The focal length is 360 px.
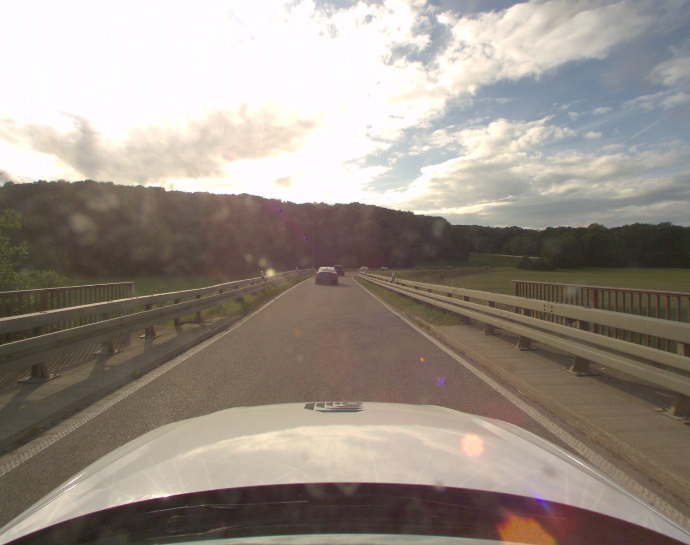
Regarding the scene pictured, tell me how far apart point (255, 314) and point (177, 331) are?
3.55 m

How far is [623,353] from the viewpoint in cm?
362

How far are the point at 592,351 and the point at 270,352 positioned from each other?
14.7ft

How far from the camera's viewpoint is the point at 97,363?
16.0 feet

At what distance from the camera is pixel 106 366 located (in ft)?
15.5

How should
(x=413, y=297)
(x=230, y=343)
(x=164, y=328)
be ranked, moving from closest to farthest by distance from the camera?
(x=230, y=343) → (x=164, y=328) → (x=413, y=297)

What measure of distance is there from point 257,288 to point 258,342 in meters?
9.87

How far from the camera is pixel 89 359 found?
503cm

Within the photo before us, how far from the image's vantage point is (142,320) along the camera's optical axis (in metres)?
6.15

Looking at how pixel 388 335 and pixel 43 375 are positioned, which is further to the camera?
pixel 388 335

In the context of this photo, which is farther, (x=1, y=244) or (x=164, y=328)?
(x=1, y=244)

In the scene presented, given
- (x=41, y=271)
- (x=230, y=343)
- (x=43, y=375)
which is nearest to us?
(x=43, y=375)

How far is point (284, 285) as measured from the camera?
22.4 meters

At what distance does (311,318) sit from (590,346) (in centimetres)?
684

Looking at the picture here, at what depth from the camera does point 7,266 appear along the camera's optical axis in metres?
13.3

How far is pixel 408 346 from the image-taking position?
6.55 meters

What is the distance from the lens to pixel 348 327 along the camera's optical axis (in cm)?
851

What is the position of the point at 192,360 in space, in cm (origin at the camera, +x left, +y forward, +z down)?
(239, 549, 136)

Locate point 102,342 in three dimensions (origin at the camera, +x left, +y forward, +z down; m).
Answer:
(3.93, 5.61, 1.11)

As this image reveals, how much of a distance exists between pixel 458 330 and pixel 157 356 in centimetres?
559

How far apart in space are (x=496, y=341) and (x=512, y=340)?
0.27 metres

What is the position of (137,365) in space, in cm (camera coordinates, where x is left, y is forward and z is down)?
(295, 496, 130)

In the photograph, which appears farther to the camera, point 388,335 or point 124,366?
point 388,335
